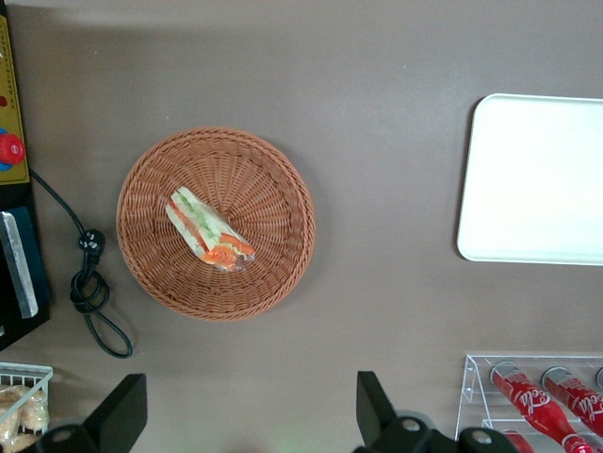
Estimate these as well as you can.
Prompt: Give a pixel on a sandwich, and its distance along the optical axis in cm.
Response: 208,230, 52 centimeters

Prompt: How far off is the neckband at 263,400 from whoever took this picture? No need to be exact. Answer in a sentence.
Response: I'd need a view that shows the neckband, and this one doesn't.

